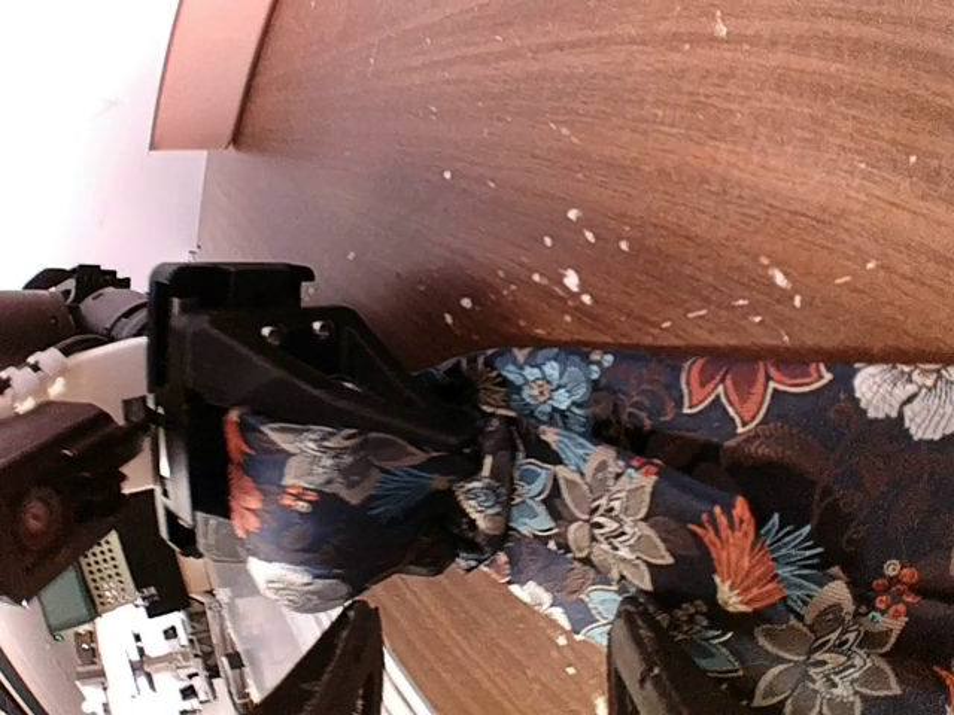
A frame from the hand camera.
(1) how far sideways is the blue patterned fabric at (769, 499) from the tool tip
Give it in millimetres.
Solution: right by 47 mm
